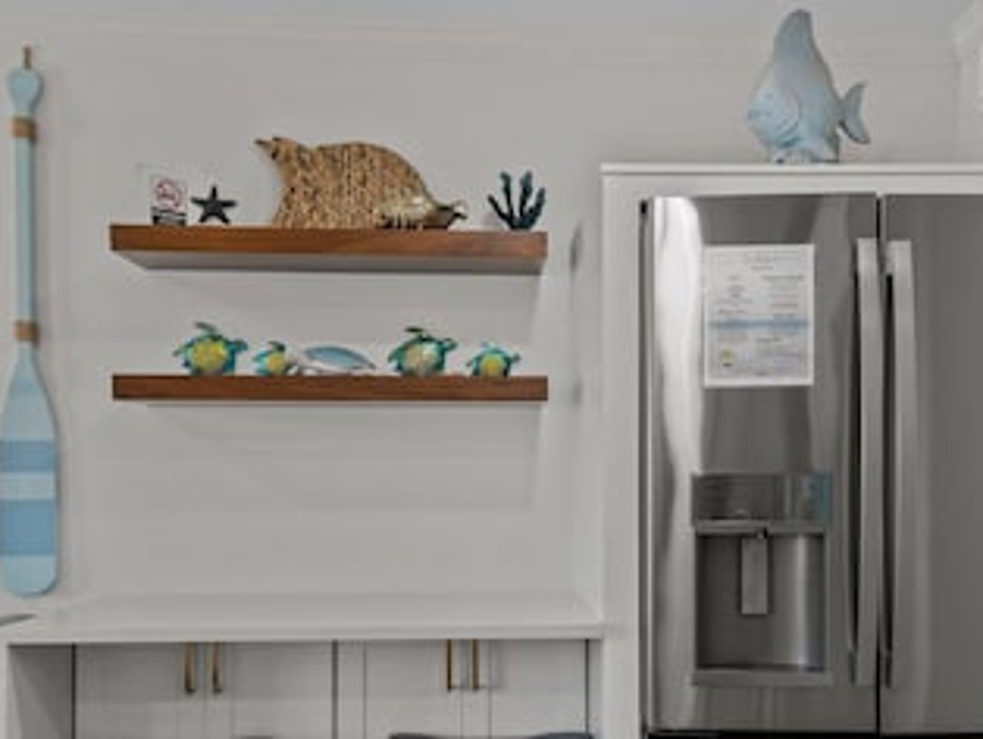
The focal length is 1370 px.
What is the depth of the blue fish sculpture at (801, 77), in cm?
295.5
